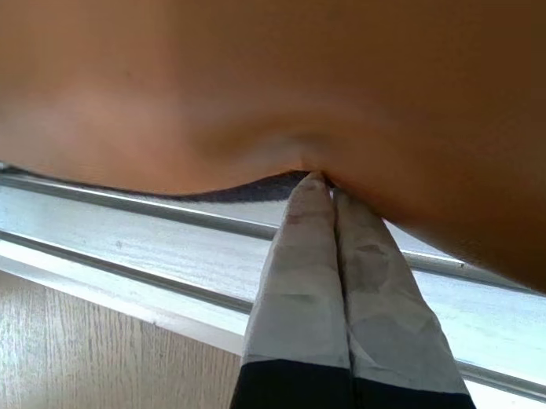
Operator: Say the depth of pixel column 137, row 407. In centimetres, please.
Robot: It's about 45.5 centimetres away.
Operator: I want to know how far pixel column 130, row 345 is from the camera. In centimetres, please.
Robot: Approximately 45.1 centimetres.
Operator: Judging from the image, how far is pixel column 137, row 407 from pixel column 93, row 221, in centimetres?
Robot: I'd say 20.8 centimetres.
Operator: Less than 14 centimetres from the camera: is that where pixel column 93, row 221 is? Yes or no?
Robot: No
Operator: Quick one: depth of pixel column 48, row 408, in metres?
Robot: Depth: 0.529 metres.
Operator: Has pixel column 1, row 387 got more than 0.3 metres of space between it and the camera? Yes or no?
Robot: Yes
